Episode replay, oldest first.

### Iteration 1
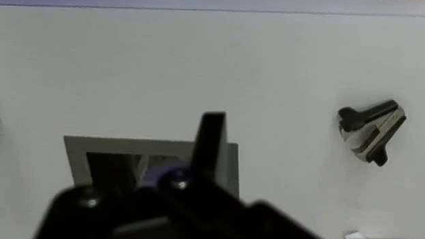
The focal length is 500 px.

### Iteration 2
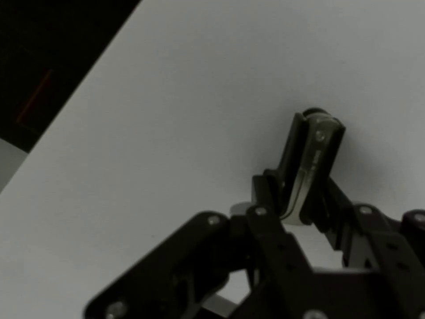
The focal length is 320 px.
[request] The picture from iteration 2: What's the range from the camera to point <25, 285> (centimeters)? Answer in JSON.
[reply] {"result_cm": 22.6}
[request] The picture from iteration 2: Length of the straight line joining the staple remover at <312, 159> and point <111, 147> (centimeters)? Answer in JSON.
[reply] {"result_cm": 9.4}
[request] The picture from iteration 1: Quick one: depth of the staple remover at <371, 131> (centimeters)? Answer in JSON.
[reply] {"result_cm": 41.3}
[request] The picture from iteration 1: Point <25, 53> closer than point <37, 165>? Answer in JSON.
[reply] {"result": true}
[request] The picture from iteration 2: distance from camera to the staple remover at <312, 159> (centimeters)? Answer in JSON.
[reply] {"result_cm": 14.0}
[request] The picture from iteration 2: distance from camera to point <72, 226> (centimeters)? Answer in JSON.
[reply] {"result_cm": 19.1}
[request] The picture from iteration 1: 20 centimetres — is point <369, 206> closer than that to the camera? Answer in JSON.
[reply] {"result": false}
